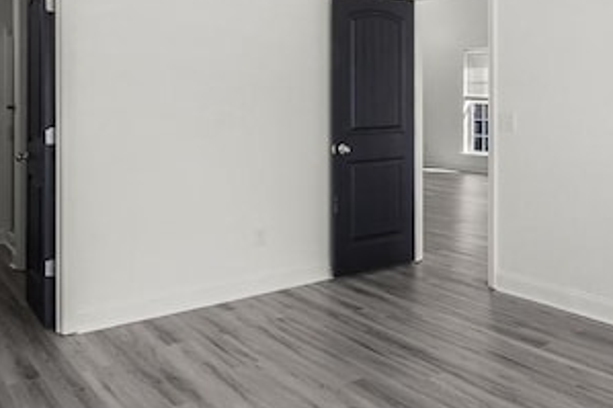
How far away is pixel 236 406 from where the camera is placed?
3.22 meters

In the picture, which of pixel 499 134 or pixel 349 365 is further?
pixel 499 134

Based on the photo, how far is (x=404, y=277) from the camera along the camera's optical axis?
17.5 feet

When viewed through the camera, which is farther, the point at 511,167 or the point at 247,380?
the point at 511,167

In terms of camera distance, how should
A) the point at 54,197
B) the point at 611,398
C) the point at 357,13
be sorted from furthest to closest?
the point at 357,13
the point at 54,197
the point at 611,398

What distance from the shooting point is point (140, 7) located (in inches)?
168

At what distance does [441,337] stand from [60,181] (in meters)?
2.33

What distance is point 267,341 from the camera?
403cm

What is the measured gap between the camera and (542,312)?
445 cm

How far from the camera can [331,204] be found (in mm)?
5221

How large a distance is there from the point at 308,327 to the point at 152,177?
4.32ft

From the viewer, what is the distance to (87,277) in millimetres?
4272

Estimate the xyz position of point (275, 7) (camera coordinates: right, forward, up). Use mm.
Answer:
(-207, 4819, 1356)

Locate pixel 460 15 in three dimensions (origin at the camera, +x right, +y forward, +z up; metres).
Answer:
(2.58, 11.62, 3.17)

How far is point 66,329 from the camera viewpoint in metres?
4.20

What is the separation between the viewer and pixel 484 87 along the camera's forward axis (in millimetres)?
11493

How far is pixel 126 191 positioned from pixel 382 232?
80.1 inches

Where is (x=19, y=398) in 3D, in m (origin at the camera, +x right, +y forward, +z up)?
(-1.28, 3.35, -0.86)

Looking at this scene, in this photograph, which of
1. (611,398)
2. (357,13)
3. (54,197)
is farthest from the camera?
(357,13)

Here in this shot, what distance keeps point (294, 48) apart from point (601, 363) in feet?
9.22

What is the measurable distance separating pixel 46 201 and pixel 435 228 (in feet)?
13.2

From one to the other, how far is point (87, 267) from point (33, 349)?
533 millimetres

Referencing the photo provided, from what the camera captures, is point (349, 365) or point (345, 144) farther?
point (345, 144)
